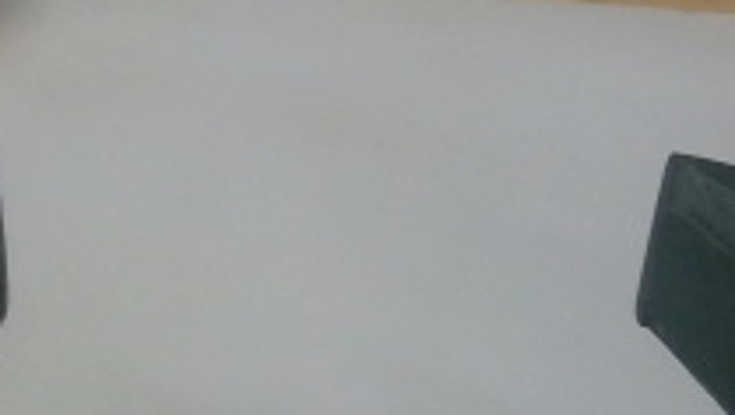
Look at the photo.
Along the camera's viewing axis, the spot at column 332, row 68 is 16 inches out.
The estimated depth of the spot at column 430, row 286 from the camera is 11 inches.
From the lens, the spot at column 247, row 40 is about 17 inches away.
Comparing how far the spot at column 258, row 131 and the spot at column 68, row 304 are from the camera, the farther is the spot at column 258, row 131.
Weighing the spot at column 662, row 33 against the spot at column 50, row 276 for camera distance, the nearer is the spot at column 50, row 276.
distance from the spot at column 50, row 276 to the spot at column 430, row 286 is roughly 6 inches
